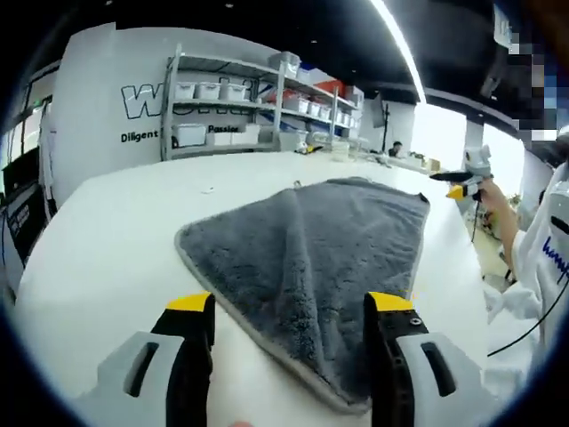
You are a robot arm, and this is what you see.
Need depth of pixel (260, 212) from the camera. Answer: 33.3 cm
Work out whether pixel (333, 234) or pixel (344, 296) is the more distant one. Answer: pixel (333, 234)
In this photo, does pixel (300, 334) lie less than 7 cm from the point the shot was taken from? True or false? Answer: false
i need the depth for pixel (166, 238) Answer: 23.1 cm
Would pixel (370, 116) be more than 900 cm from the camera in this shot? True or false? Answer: false
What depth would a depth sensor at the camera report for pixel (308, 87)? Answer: 277.5 cm
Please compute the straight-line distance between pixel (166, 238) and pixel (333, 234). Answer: 25.3 cm
